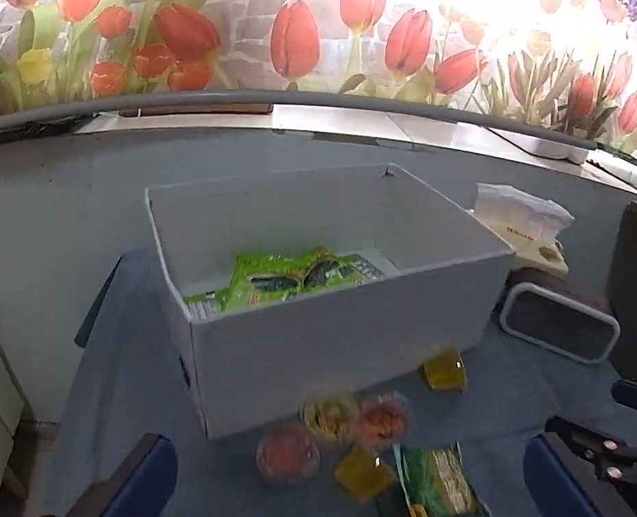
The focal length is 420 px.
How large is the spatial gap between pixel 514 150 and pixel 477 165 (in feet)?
0.39

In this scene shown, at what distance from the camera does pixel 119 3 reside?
0.39m

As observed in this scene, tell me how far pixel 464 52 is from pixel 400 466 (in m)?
0.51

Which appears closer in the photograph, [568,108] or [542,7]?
[542,7]

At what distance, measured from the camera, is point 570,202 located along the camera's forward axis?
63.9cm

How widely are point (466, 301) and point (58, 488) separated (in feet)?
1.21

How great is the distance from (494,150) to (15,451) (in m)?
1.23

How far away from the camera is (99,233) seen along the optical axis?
58.0cm

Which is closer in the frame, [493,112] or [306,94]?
[306,94]

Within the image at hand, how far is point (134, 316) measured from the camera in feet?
1.29

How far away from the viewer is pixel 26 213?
541 millimetres

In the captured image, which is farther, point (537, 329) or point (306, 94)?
point (306, 94)

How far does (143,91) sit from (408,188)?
342 millimetres

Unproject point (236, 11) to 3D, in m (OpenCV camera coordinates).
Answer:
(-0.101, -0.294, 0.429)

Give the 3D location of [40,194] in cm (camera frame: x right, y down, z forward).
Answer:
(-41.9, -11.0, 53.1)

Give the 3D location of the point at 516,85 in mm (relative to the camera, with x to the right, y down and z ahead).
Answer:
(282, -266, 537)

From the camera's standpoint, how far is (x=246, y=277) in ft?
1.34

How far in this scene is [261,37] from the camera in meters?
0.45

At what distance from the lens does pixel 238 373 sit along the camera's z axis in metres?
0.26

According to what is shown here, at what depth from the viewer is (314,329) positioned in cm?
27.5

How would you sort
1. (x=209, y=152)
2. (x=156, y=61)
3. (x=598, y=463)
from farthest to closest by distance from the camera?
(x=209, y=152) → (x=156, y=61) → (x=598, y=463)

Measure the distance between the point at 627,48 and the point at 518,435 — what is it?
0.66 m

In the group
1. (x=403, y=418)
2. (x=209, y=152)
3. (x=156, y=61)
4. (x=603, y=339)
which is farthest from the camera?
(x=209, y=152)
